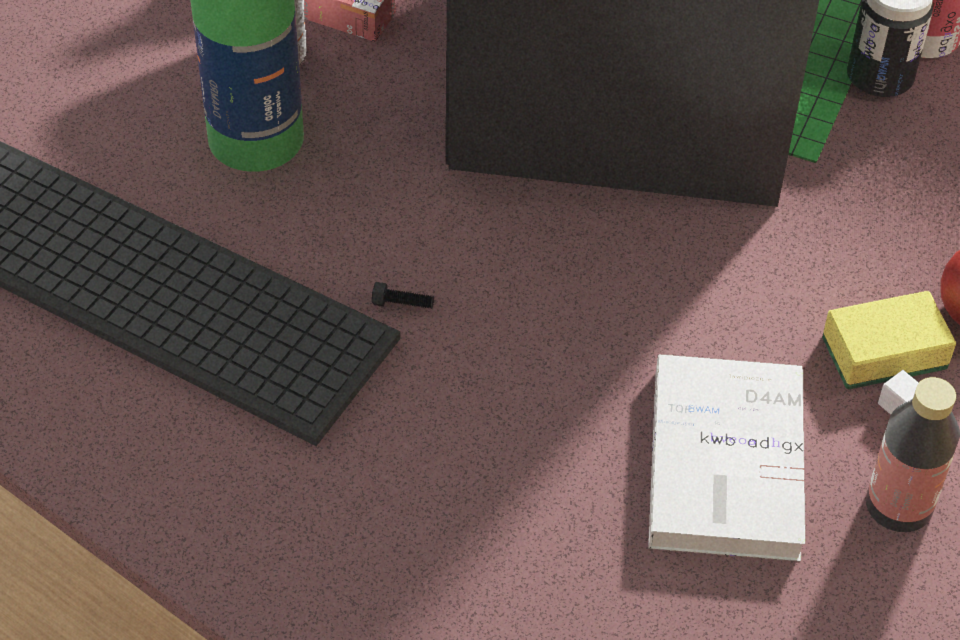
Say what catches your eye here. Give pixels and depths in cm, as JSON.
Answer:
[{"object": "sponge", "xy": [888, 339], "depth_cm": 166.9}, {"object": "bolt", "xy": [399, 297], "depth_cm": 171.8}]

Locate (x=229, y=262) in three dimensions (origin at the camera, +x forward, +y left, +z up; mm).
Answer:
(1732, 216, 50)

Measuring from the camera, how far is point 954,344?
1.669 m

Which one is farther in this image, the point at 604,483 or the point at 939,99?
the point at 939,99

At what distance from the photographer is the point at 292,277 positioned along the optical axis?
174.5cm

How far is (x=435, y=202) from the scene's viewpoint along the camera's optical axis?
1.803 m

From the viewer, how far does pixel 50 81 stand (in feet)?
6.200

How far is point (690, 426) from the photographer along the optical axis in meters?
1.622

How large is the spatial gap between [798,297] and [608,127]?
222mm

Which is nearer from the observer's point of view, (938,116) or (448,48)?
(448,48)

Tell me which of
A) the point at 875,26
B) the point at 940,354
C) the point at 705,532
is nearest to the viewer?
the point at 705,532

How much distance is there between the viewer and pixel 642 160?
5.845 ft

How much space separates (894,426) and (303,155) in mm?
614

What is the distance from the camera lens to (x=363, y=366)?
1.668 metres

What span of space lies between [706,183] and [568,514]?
363 millimetres

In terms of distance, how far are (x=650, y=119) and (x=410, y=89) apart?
26.5cm

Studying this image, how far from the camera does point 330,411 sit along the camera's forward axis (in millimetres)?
1639

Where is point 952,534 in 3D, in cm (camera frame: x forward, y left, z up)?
(159.2, -37.4, -17.0)
